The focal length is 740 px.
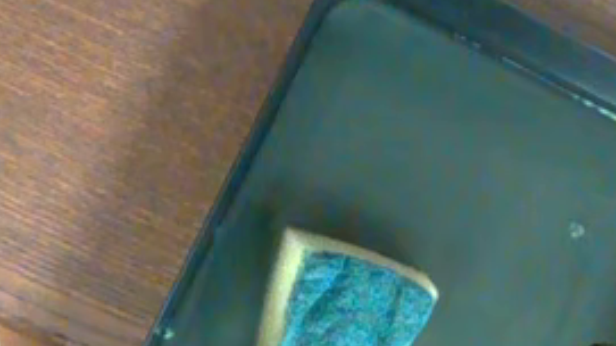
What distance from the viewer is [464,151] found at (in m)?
0.294

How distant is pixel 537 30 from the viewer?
0.267 metres

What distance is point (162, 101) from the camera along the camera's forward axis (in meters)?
0.278

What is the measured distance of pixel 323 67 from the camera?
28.5 cm

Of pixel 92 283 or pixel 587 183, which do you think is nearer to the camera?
pixel 92 283

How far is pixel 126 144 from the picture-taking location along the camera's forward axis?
0.276 metres

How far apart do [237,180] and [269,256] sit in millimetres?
32

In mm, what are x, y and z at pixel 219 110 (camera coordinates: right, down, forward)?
(-35, -24, 281)

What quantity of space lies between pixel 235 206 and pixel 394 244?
0.062 m

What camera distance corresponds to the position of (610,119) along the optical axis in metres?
0.302

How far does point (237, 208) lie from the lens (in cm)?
28.0

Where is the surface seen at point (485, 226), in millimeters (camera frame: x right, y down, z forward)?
(66, 20, 295)

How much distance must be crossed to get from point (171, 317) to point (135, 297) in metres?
0.017

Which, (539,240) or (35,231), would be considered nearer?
(35,231)

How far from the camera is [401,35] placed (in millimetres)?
290

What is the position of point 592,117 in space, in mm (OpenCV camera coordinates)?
(109, -22, 301)

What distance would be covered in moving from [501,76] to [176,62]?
4.96 inches

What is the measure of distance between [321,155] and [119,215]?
0.263 ft

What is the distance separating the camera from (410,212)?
0.290m
